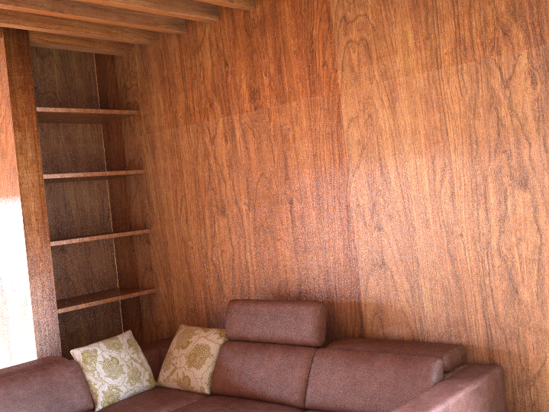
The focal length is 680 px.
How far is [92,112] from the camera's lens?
13.4ft

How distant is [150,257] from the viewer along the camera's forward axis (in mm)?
4378

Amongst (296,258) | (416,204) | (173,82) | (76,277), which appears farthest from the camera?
(76,277)

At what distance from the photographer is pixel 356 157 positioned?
3.25m

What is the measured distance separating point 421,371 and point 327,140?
121cm

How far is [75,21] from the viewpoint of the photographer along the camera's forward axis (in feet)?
12.3

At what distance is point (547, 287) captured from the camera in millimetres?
2681

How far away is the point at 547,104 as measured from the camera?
8.59 ft

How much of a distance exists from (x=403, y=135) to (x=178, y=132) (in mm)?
1569

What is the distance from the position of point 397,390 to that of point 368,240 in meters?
0.75

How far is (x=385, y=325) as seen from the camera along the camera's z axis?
126 inches

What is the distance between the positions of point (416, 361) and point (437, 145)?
93 centimetres

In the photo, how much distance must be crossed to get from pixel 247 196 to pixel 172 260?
77cm

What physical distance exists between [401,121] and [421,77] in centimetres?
22

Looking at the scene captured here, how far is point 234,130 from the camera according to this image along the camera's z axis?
3788mm

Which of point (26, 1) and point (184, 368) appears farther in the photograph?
point (184, 368)

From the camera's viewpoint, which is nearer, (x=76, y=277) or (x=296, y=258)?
(x=296, y=258)

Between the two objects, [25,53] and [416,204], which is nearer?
[416,204]

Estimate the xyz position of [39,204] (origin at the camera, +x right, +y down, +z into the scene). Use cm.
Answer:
(-130, -1, 380)

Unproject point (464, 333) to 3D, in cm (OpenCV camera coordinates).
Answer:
(83, 56, 294)

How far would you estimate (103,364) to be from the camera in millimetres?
3593

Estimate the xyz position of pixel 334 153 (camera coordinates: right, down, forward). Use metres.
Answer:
(0.30, -0.26, 3.33)

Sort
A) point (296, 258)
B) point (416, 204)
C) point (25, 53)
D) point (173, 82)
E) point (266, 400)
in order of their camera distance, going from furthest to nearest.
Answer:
point (173, 82), point (25, 53), point (296, 258), point (266, 400), point (416, 204)
